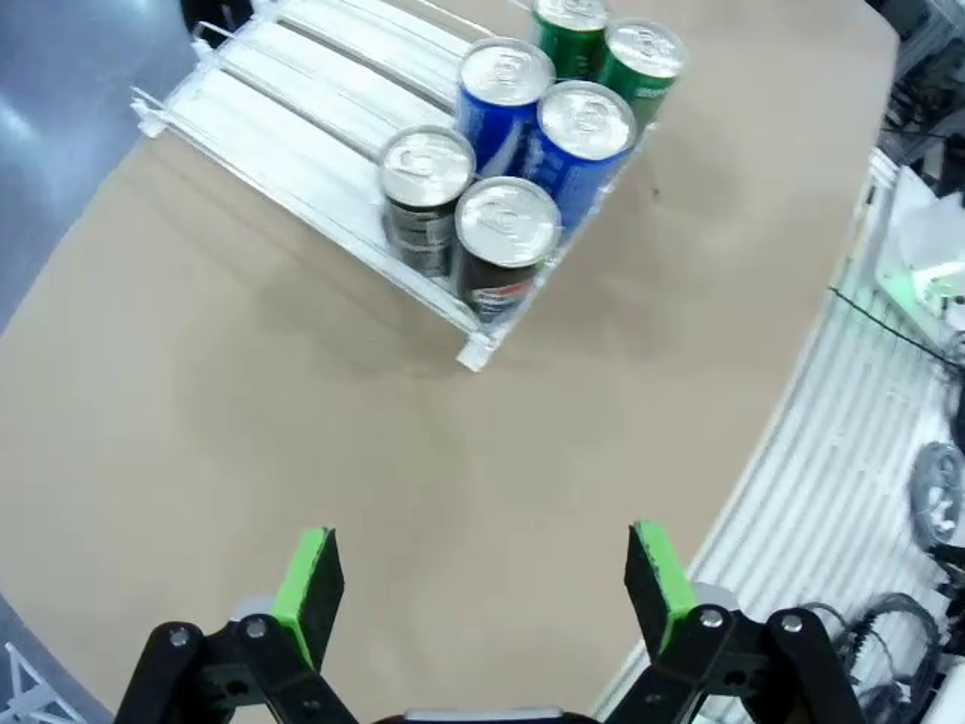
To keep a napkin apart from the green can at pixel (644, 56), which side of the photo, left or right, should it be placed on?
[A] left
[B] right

[A]

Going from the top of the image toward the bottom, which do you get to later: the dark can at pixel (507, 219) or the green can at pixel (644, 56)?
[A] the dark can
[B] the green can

[A]

